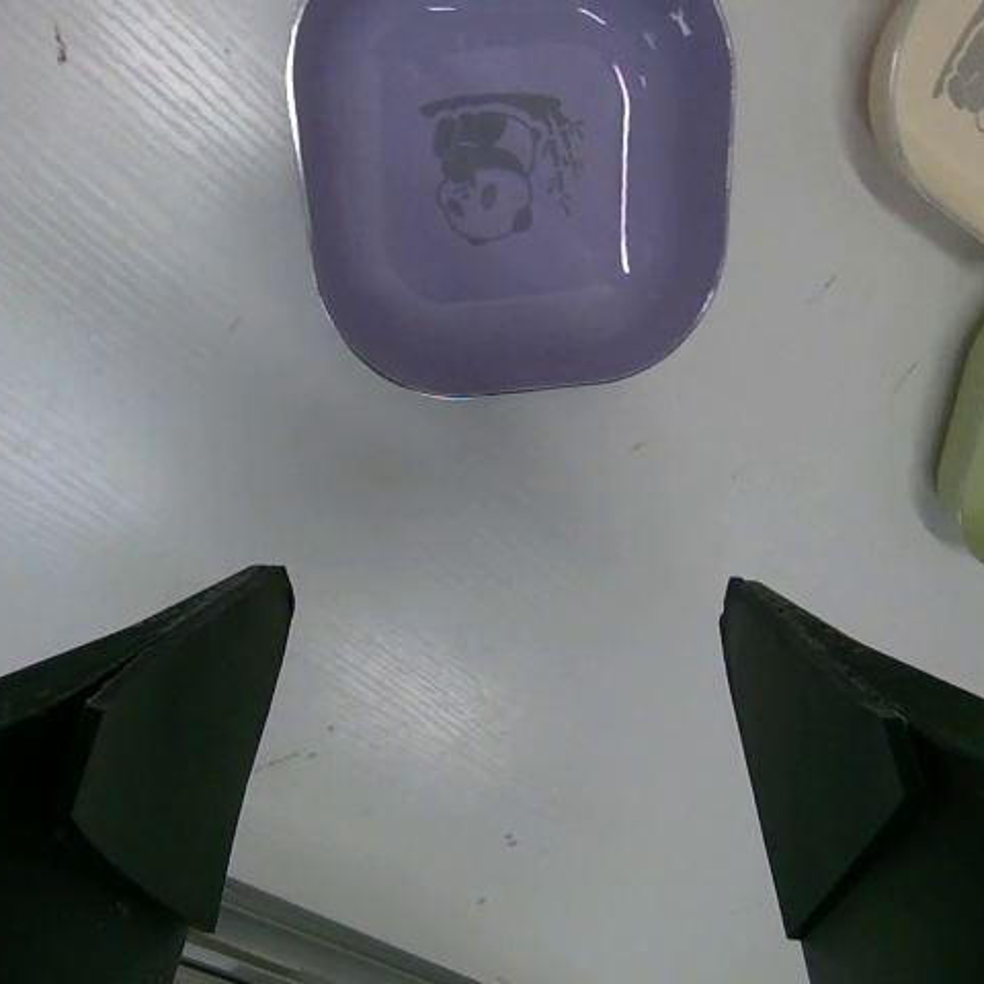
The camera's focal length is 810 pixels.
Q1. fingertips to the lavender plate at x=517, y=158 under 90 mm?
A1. nope

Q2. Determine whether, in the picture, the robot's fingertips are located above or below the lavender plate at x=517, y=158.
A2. below

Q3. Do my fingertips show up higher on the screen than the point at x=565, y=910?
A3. yep

